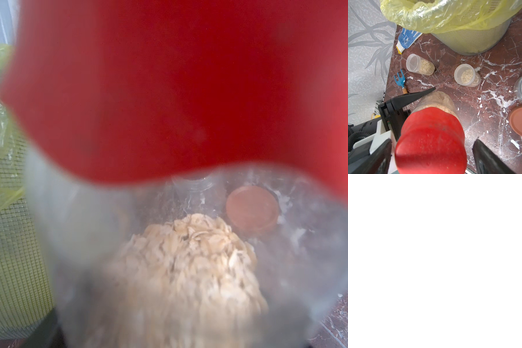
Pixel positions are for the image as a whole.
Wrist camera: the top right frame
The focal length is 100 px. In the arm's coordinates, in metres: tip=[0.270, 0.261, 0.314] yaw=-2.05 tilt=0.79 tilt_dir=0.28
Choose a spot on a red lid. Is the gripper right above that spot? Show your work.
Red lid: pixel (431, 150)
Where the gripper would land: (432, 143)
Gap right in the picture ≈ 0.010 m
Gap up in the picture ≈ 0.004 m
Picture right, in the arm's axes = (cos(yaw), sin(yaw)) = (cos(-2.05), sin(-2.05)) = (-0.461, -0.887)
Picture up, in the arm's axes = (-sin(yaw), cos(yaw)) = (0.887, -0.461)
Move = gap right · picture right + gap up · picture up = 0.010 · (-0.461, -0.887) + 0.004 · (0.887, -0.461) = (-0.001, -0.011) m
Target = tip + move = (0.270, 0.261) + (-0.001, -0.011) = (0.269, 0.250) m
Distance to move = √((-0.001)² + (-0.011)²) = 0.011 m
Lined up (within 0.02 m)? 0.011 < 0.02, so yes
